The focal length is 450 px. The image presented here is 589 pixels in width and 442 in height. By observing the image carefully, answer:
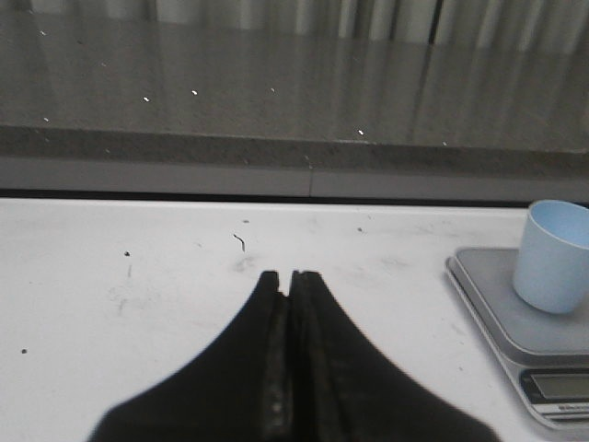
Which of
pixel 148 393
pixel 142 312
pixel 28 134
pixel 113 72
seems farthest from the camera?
pixel 113 72

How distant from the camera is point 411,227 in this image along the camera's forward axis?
1.954 feet

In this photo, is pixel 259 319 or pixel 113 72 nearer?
pixel 259 319

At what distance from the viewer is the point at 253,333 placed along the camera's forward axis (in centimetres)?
8.6

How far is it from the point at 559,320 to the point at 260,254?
303 millimetres

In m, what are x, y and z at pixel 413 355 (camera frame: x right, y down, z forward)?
(0.107, 0.140, 0.410)

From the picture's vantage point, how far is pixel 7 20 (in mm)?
951

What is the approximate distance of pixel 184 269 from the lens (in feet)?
1.592

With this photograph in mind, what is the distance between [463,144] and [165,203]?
40.4 centimetres

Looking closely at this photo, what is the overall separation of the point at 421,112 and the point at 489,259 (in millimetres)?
296

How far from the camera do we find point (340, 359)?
78mm

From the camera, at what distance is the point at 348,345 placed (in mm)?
83

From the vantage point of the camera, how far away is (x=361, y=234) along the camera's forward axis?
0.573 m

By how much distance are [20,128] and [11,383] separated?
30.6 centimetres

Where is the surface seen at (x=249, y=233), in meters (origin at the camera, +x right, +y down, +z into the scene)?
(-0.056, 0.040, 0.553)

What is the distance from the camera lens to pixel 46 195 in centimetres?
58.6
